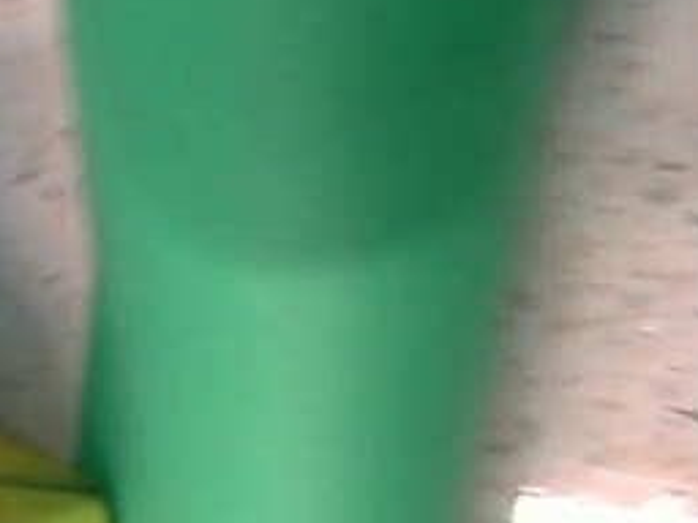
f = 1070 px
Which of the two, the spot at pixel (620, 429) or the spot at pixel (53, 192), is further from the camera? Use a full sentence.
Measured from the camera, the farther of the spot at pixel (620, 429) and the spot at pixel (53, 192) is the spot at pixel (53, 192).
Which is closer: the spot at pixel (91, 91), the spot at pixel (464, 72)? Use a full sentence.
From the camera's viewpoint, the closer of the spot at pixel (91, 91) and the spot at pixel (464, 72) is the spot at pixel (464, 72).
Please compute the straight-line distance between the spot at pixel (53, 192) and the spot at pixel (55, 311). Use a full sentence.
In the real scene, the spot at pixel (53, 192) and the spot at pixel (55, 311) are separated by 2.3 cm, point to point.
